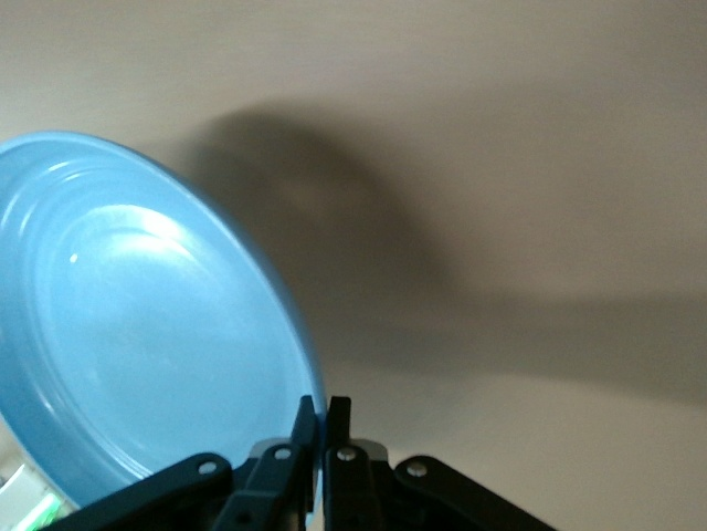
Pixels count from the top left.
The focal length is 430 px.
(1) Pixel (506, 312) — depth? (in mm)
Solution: 181 mm.
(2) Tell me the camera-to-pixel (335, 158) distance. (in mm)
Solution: 182 mm.
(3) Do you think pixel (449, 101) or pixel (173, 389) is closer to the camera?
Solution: Pixel (449, 101).
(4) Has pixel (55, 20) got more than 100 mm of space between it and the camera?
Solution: Yes.
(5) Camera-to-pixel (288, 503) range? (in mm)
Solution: 99 mm.
